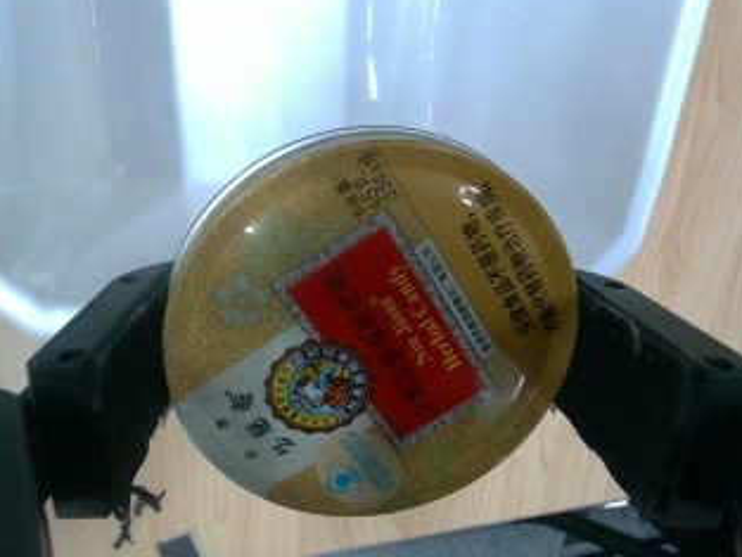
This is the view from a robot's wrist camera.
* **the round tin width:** 6.6 cm
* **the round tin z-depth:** 8.0 cm
